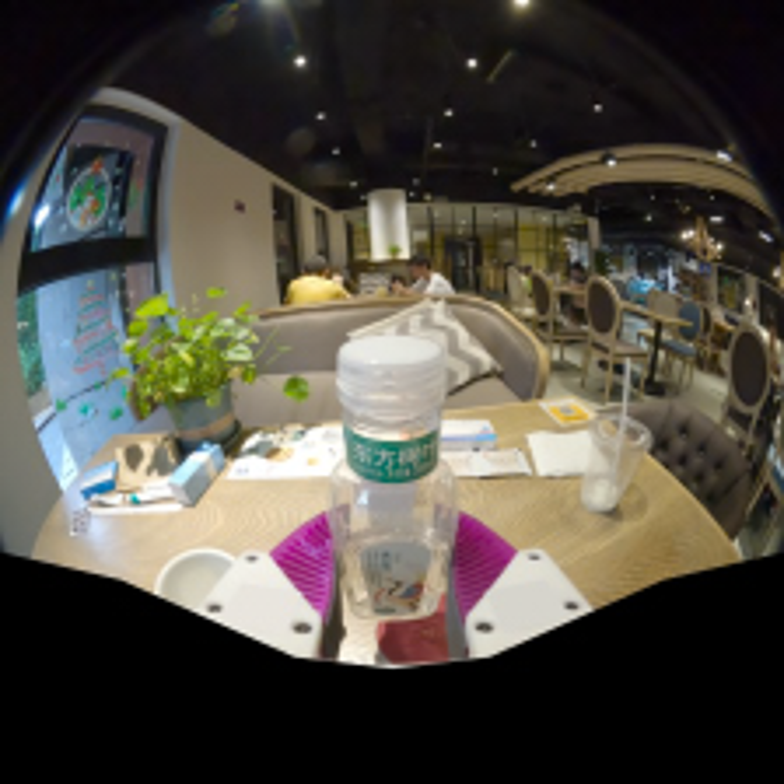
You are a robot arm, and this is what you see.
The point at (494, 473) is 0.0 inches above the tabletop.
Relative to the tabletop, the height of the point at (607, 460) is 3.1 inches.
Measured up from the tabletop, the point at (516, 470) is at 0.0 inches.
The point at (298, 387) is 3.3 inches above the tabletop.
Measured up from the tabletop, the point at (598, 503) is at 0.6 inches.
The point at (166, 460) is 0.8 inches above the tabletop.
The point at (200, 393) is 4.8 inches above the tabletop.
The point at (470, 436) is 0.7 inches above the tabletop.
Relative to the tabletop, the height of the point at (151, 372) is 6.7 inches.
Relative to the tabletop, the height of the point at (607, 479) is 2.2 inches.
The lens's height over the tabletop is 10.9 inches.
